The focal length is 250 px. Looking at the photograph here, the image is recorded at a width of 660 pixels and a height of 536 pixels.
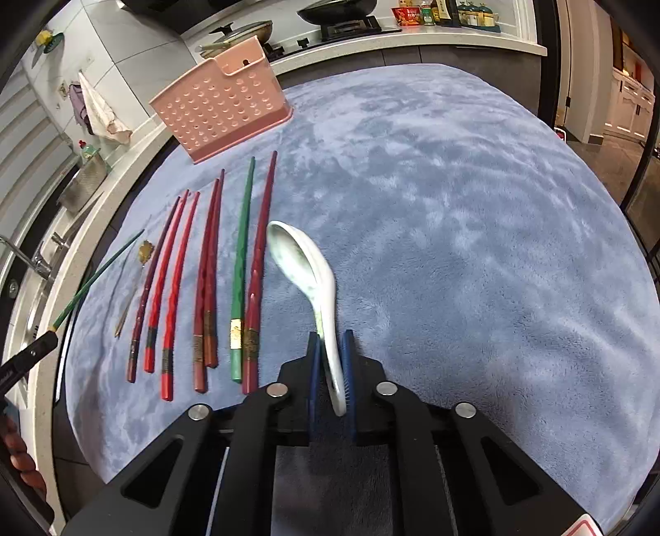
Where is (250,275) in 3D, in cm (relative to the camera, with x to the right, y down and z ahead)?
(-5.7, -0.1, 17.4)

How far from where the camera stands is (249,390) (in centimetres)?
12.5

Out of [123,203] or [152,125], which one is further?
[152,125]

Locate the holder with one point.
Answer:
[224, 107]

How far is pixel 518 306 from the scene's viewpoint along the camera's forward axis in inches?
4.08

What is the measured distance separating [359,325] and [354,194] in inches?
3.90

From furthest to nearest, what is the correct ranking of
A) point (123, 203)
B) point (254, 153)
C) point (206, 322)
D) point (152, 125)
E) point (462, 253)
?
point (152, 125) → point (123, 203) → point (254, 153) → point (206, 322) → point (462, 253)

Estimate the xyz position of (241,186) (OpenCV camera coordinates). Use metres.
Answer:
(-0.093, -0.093, 0.241)

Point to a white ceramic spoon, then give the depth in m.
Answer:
[303, 261], 0.155 m

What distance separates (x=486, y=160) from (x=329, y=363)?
0.184 meters

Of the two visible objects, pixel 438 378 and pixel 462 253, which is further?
pixel 462 253

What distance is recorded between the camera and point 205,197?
0.262 meters

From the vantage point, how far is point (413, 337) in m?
0.117

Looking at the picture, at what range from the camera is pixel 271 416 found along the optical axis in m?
0.067

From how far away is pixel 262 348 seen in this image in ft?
0.463

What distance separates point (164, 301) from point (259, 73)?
302mm

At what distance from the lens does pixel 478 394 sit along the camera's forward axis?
0.092m

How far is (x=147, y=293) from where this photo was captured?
8.20 inches

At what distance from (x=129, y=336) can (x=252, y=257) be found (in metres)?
0.158
